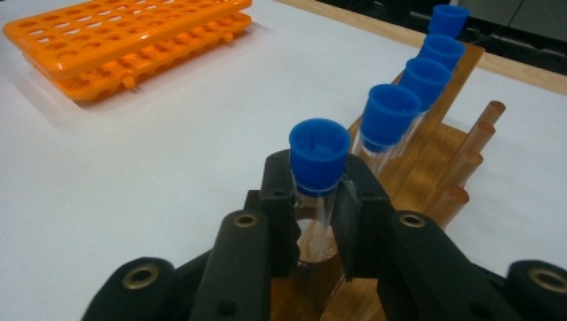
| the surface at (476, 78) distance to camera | 13.1 inches |
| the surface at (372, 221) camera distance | 3.0 inches |
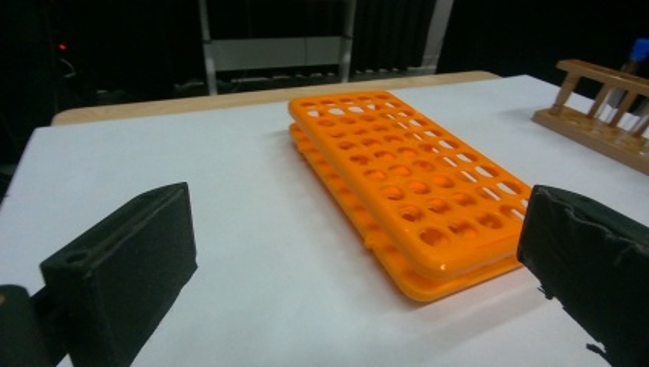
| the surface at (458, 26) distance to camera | 57.0 inches |
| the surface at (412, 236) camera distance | 7.8 inches |
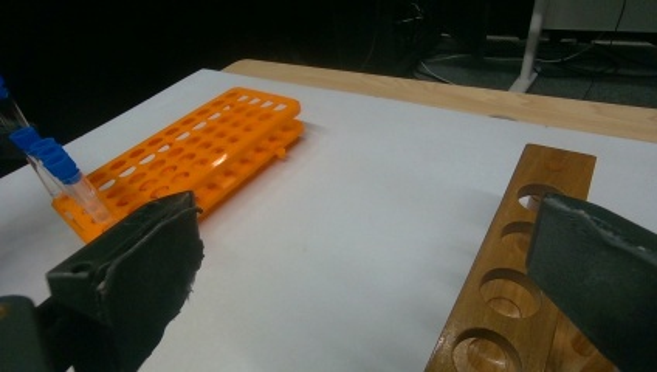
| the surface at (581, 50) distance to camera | 64.3 inches |
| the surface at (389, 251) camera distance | 10.4 inches |
